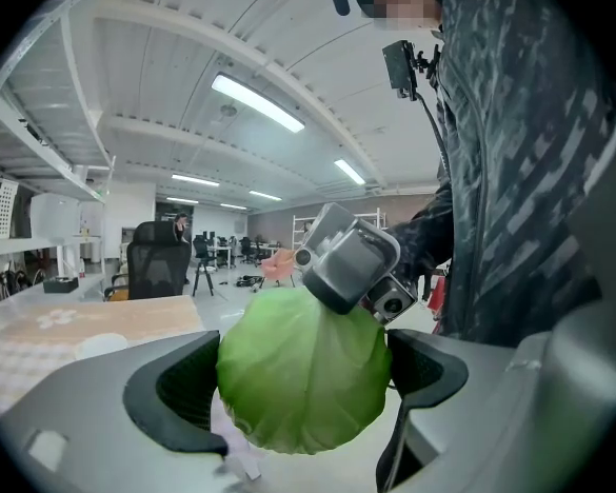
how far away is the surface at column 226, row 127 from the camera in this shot The depth is 2140 millimeters.
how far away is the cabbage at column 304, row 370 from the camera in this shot The depth is 67 millimeters.
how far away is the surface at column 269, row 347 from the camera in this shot The depth is 74 millimeters.
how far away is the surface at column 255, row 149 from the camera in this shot The depth is 2876 millimeters.
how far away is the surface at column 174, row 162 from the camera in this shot The depth is 2968 millimeters.
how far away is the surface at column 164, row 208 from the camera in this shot The depth is 4189 millimeters.
